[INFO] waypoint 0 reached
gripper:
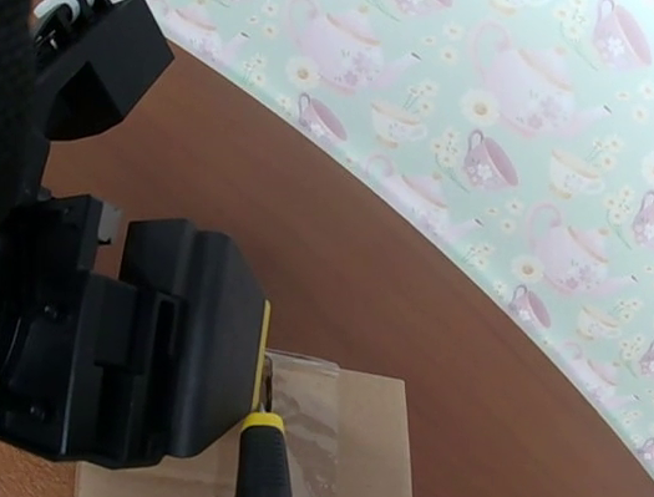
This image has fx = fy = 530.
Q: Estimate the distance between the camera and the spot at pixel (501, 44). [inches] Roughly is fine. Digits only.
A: 17
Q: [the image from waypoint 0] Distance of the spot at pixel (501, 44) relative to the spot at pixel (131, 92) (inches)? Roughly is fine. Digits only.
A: 15
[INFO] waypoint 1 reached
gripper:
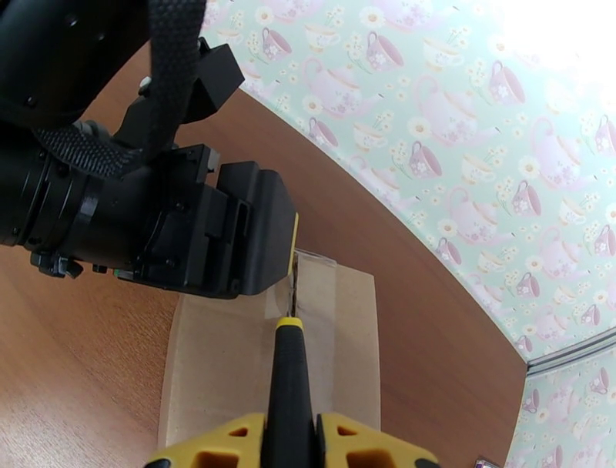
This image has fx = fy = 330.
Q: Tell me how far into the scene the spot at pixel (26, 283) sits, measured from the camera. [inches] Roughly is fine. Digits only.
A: 10
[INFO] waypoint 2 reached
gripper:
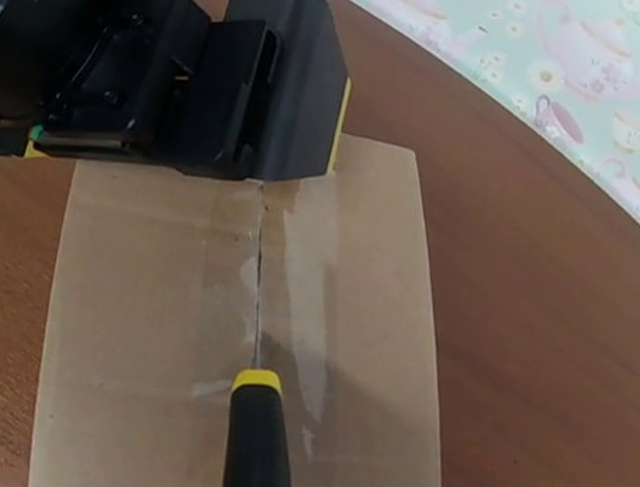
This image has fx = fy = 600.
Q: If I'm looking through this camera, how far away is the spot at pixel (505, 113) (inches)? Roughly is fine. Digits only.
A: 22
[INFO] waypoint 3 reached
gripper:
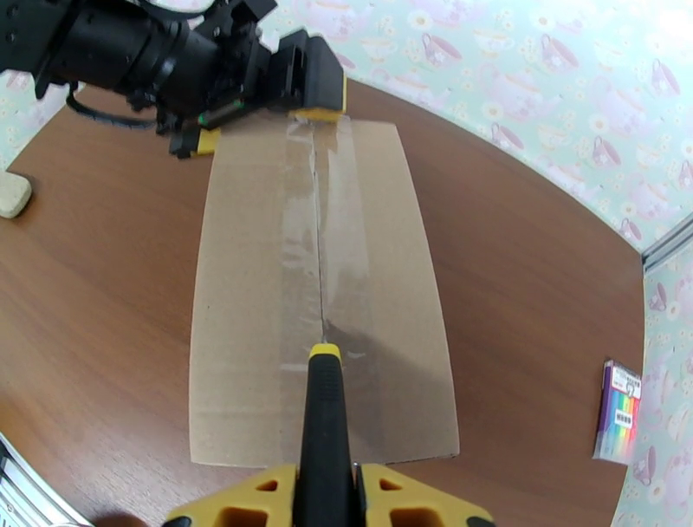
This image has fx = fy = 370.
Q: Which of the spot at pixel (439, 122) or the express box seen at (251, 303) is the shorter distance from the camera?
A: express box seen at (251, 303)
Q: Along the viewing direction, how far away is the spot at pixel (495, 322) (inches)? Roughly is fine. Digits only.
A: 15
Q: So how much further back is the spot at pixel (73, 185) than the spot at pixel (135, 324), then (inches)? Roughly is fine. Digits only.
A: 2
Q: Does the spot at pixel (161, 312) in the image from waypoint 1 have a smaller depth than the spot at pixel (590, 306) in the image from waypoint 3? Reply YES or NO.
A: YES
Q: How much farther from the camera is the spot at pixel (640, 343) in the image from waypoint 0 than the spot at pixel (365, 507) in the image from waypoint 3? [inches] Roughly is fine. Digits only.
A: 18
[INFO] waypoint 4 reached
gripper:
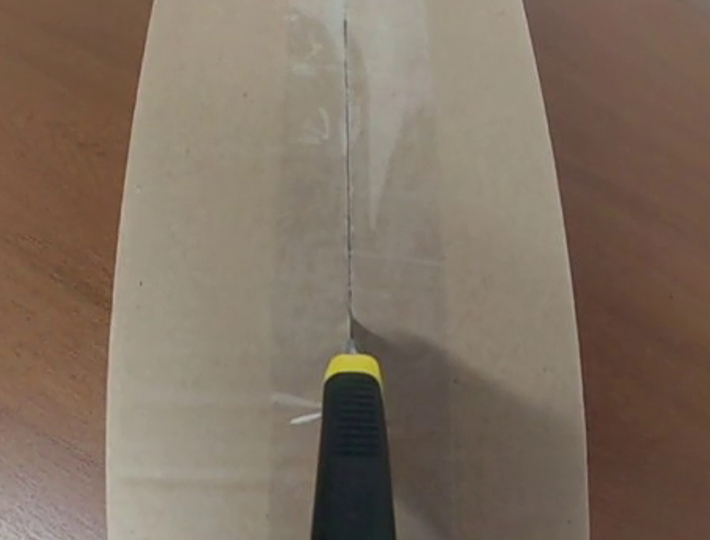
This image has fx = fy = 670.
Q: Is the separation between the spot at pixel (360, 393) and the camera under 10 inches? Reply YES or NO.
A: YES
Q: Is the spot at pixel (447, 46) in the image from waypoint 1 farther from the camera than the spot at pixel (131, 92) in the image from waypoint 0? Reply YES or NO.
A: YES
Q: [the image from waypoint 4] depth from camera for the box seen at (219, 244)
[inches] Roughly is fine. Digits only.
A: 7
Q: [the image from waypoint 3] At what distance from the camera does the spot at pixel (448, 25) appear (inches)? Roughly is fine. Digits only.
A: 16
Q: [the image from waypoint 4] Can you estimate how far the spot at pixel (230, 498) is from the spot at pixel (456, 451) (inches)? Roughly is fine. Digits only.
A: 2
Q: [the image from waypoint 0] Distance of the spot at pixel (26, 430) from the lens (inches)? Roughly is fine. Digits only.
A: 4
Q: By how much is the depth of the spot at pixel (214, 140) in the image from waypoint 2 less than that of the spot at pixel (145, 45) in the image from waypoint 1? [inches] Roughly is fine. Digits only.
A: 13
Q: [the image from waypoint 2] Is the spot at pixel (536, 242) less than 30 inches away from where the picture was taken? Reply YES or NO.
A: YES
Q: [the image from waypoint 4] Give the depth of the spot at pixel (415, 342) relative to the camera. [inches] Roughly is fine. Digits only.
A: 7
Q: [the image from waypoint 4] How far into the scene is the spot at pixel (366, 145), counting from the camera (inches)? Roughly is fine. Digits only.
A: 8
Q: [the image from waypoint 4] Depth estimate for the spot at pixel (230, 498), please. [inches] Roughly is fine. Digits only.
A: 6
